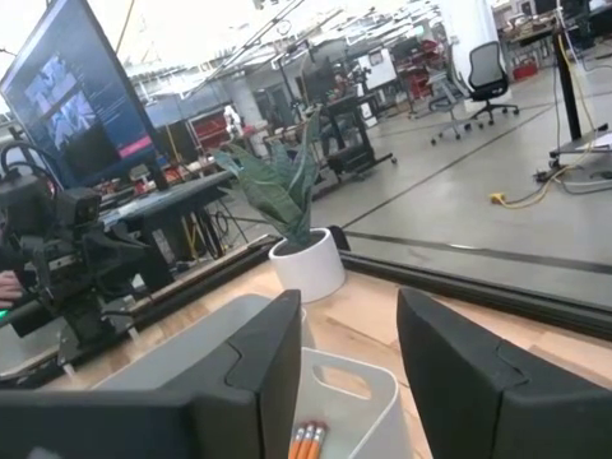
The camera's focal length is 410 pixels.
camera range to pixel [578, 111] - 3.53 meters
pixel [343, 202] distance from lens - 4.58 meters
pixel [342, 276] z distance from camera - 0.60 meters
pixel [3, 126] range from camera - 4.55 meters
